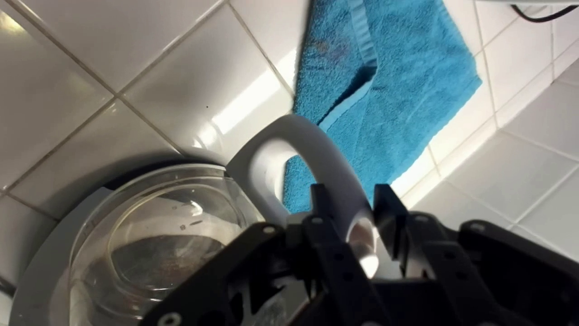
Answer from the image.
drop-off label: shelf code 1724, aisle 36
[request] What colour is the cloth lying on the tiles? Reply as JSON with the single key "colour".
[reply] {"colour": "blue"}
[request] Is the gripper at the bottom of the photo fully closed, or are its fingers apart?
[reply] Open, fingers apart
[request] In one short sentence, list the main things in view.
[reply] A clear pot with a pale handle, a folded towel, a tiled surface, part of a dark cable and a black gripper are in view.
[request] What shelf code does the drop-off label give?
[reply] Shelf code 1724
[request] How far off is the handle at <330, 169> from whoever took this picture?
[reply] 17.2 centimetres
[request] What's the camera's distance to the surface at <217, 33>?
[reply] 26.2 centimetres
